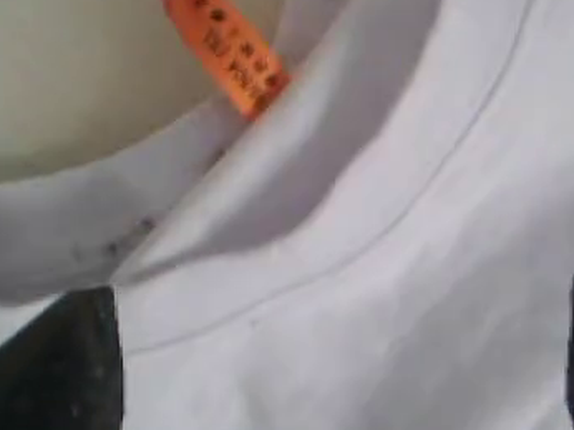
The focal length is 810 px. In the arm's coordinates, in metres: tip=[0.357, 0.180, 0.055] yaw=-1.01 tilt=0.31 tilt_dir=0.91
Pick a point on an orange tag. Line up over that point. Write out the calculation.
Orange tag: at (224, 47)
Where the gripper would land: (372, 242)
Gap right in the picture ≈ -0.032 m
Gap up in the picture ≈ 0.045 m
Picture right, in the arm's axes = (cos(yaw), sin(yaw)) = (cos(-1.01), sin(-1.01)) = (0.532, -0.847)
Picture up, in the arm's axes = (-sin(yaw), cos(yaw)) = (0.847, 0.532)
Move = gap right × picture right + gap up × picture up = -0.032 × (0.532, -0.847) + 0.045 × (0.847, 0.532) = (0.021, 0.051) m
Goal = tip + move = (0.357, 0.180) + (0.021, 0.051) = (0.378, 0.231) m
Distance to move = √(0.021² + 0.051²) = 0.055 m
Lined up to begin with (within 0.02 m)? 0.055 ≥ 0.02, so no
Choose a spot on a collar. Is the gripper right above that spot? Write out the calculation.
Collar: at (501, 12)
Where the gripper would land: (372, 242)
Gap right in the picture ≈ 0.030 m
Gap up in the picture ≈ 0.053 m
Picture right, in the arm's axes = (cos(yaw), sin(yaw)) = (cos(-1.01), sin(-1.01)) = (0.532, -0.847)
Picture up, in the arm's axes = (-sin(yaw), cos(yaw)) = (0.847, 0.532)
Move = gap right × picture right + gap up × picture up = 0.030 × (0.532, -0.847) + 0.053 × (0.847, 0.532) = (0.061, 0.003) m
Goal = tip + move = (0.357, 0.180) + (0.061, 0.003) = (0.418, 0.183) m
Distance to move = √(0.061² + 0.003²) = 0.061 m
Lined up (within 0.02 m)? 0.061 ≥ 0.02, so no
